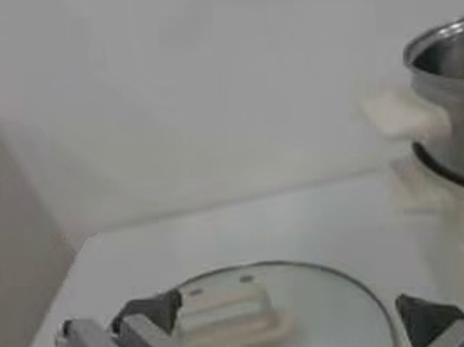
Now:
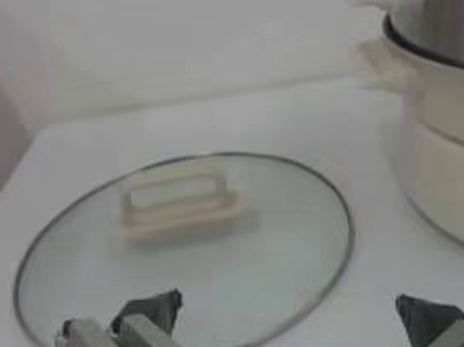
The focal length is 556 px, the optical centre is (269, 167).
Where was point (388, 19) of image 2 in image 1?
[418, 143]
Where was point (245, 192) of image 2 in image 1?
[290, 309]
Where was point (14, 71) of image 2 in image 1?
[58, 189]
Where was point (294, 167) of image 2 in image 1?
[334, 275]
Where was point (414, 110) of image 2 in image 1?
[449, 226]
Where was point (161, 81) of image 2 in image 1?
[197, 189]
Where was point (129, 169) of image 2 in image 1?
[173, 283]
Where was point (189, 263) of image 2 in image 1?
out of view
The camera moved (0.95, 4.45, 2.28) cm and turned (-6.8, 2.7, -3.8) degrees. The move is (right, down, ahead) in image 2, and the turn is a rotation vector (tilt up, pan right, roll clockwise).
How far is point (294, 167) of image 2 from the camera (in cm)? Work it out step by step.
In image 1: (334, 275)
Lens distortion: small
Without the rotation = (334, 275) rotated by (6.8, -2.7, 3.8) degrees = (302, 211)
Disparity in y = 211 - 167 = 44 px
Pixels from centre = 211 - 167 = 44 px
Depth = (focal length * move down - pixels from centre * move ahead) / disparity = (556 * 4.45 - 44 * 2.28) / 44 = (2474.2 - 100.32) / 44 = 2373.88 / 44 = 54.0 cm
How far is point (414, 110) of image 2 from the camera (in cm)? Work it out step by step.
In image 1: (449, 226)
Lens distortion: small
Without the rotation = (449, 226) rotated by (6.8, -2.7, 3.8) degrees = (417, 170)
Disparity in y = 170 - 110 = 60 px
Pixels from centre = 170 - 167 = 3 px
Depth = (focal length * move down - pixels from centre * move ahead) / disparity = (556 * 4.45 - 3 * 2.28) / 60 = (2474.2 - 6.84) / 60 = 2467.36 / 60 = 41.1 cm
